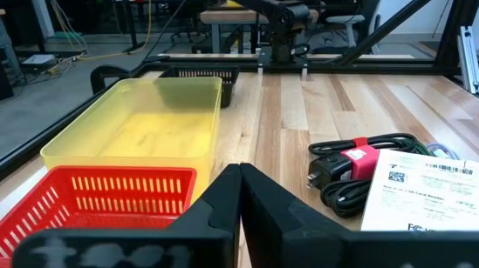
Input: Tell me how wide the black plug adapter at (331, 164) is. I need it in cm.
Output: 3.2 centimeters
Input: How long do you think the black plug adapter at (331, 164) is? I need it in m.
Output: 0.051 meters
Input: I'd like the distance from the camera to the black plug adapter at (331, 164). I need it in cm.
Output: 31.3 centimeters
